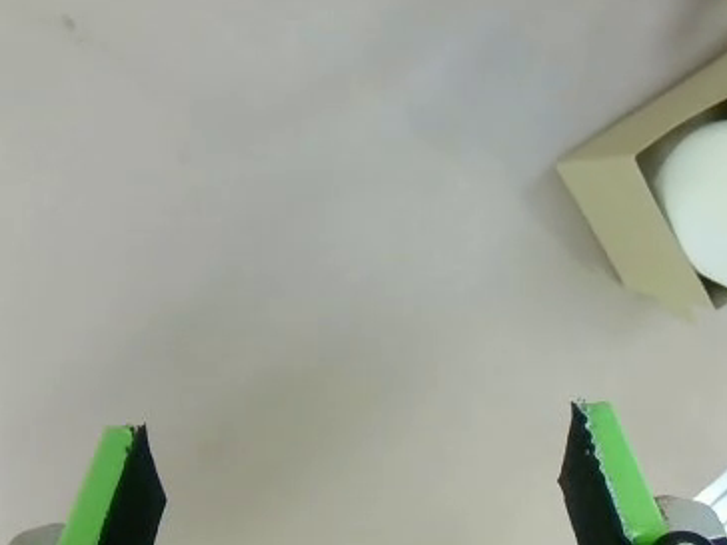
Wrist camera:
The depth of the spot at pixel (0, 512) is 362 mm.
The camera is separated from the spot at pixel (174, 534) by 375 mm.
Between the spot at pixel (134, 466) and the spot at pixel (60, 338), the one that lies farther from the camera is the spot at pixel (60, 338).
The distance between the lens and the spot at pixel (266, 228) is 362 mm.
